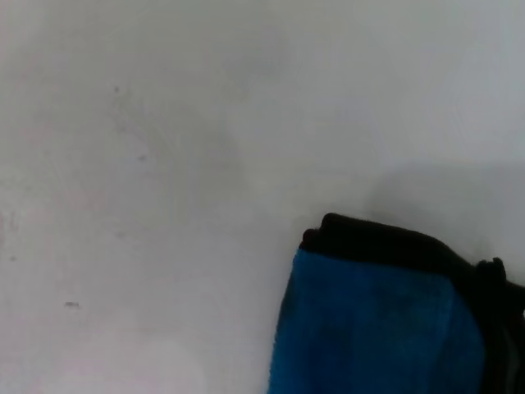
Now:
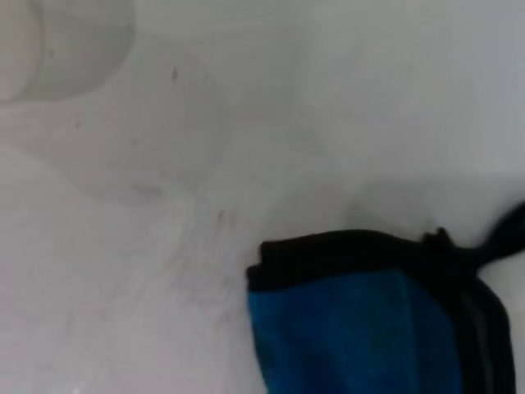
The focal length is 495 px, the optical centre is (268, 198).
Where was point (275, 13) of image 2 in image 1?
out of view
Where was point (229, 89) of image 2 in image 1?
out of view
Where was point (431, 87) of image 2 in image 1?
out of view
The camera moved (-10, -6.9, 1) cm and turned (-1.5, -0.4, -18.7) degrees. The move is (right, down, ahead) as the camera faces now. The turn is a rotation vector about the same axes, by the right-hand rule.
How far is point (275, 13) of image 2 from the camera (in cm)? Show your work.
Same point in image 1: out of view, so can't triangulate
Depth by eye ≈ 21.9 cm
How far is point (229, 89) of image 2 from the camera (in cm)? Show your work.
Same point in image 1: out of view, so can't triangulate
Depth by eye ≈ 21.3 cm
